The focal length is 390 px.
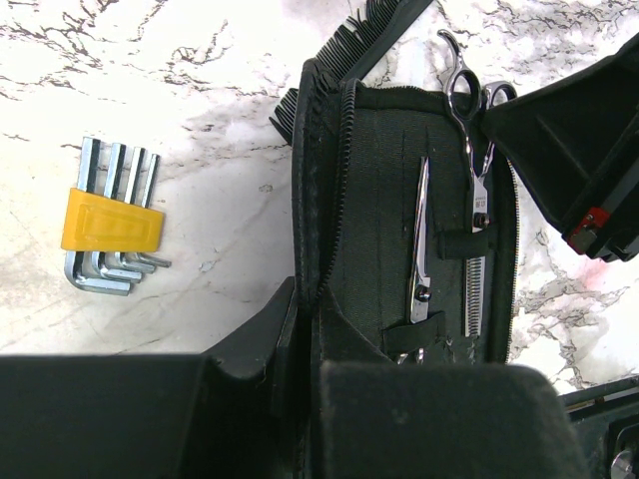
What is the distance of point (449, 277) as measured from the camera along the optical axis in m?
0.222

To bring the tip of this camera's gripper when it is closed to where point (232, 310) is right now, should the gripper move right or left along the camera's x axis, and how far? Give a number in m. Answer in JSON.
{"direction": "left", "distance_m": 0.036}

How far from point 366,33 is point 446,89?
0.052 metres

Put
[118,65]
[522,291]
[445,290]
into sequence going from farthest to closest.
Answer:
[522,291]
[445,290]
[118,65]

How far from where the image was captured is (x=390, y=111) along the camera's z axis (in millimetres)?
189

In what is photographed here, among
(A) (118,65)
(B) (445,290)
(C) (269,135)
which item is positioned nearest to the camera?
(A) (118,65)

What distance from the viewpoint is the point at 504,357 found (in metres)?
0.243

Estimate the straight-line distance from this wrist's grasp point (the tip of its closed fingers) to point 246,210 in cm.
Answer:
5.2

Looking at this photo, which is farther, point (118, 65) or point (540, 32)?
point (540, 32)

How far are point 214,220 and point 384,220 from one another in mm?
83

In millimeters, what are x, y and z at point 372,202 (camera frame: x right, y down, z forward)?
(25, -21, 194)

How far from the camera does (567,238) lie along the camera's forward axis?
14.8cm

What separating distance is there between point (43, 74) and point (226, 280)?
10.4 cm

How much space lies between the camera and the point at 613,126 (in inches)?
5.41

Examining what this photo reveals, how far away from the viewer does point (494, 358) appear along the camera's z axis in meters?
0.243

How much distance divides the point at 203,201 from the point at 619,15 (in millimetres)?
280

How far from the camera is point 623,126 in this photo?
13.4 centimetres

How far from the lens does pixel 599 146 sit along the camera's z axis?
0.467ft

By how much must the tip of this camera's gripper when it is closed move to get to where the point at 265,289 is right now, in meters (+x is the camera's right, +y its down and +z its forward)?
(-0.021, 0.003, 0.038)

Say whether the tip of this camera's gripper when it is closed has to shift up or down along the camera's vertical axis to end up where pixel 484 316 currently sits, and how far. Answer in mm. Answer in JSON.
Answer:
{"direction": "down", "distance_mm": 25}

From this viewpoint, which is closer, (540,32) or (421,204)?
(421,204)

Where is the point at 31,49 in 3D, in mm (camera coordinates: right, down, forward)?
(-103, -69, 137)

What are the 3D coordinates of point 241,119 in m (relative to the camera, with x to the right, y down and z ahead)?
(-0.035, -0.054, 0.168)

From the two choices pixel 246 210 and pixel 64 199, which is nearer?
pixel 64 199

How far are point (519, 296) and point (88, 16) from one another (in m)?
0.272

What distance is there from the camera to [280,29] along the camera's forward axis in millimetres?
167

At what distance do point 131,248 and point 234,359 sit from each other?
10.1cm
